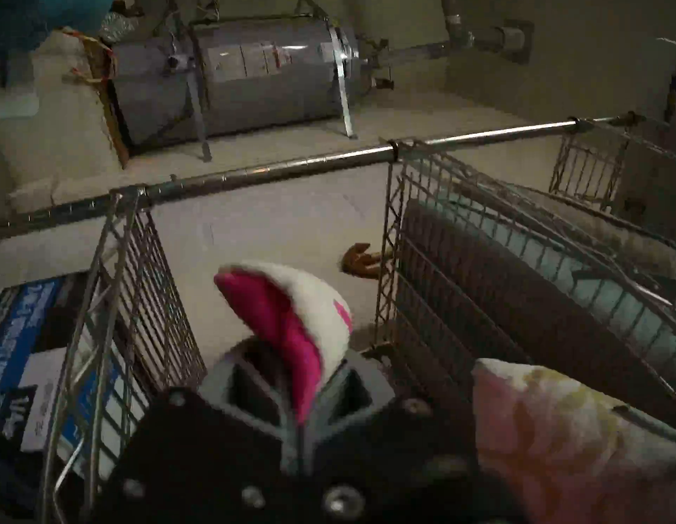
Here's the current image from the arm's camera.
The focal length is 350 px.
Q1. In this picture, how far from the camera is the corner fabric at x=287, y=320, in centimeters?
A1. 9.5

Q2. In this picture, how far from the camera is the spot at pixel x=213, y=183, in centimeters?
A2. 37.7

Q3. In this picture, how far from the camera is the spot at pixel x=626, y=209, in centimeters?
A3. 78.5

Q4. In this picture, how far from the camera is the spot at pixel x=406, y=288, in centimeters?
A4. 58.0

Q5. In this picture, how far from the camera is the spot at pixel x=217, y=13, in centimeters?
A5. 173.8

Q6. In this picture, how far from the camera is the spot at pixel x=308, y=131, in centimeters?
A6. 206.1

